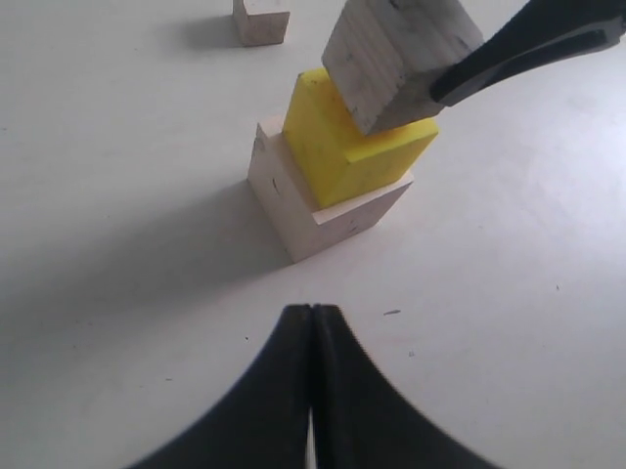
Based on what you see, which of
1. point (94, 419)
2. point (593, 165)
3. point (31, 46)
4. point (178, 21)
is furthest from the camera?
point (593, 165)

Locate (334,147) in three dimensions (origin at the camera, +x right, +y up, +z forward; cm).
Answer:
(1.2, 3.5, 25.4)

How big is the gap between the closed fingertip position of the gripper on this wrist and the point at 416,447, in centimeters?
5.8

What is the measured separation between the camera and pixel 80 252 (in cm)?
33.4

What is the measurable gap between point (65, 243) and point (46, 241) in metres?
0.012

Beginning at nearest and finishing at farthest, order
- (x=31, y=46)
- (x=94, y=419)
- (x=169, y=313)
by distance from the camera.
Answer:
1. (x=94, y=419)
2. (x=169, y=313)
3. (x=31, y=46)

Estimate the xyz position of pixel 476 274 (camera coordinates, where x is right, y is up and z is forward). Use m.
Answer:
(0.135, -0.050, 0.393)

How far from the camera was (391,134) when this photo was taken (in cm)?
25.9

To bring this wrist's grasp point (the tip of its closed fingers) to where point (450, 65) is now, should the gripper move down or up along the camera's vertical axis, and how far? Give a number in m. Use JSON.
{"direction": "up", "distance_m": 0.092}

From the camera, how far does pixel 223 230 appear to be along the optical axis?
363 millimetres

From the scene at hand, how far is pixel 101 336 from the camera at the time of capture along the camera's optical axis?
1.033 feet

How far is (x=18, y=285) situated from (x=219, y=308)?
0.427 feet

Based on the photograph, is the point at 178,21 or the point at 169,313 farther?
the point at 178,21

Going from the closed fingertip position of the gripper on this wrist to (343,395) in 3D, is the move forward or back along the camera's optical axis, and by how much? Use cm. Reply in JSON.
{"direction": "back", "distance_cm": 4.2}

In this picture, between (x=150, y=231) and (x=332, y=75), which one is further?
(x=150, y=231)

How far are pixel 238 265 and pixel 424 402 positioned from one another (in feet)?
0.539

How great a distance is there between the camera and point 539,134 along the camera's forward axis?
473 millimetres

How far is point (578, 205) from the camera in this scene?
446mm

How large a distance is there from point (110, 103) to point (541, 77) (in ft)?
1.380

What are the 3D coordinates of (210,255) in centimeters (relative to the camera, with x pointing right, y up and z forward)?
(-7.4, -3.1, 35.3)

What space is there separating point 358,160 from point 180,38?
0.260 meters

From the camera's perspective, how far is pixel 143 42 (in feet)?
1.374

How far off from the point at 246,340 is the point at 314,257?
80mm

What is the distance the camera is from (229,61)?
16.92 inches

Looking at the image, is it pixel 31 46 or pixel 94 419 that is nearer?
pixel 94 419

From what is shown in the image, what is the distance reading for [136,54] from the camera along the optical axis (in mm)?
412

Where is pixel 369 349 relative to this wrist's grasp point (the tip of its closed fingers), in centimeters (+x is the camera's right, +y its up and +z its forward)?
(4.0, -6.7, 22.9)
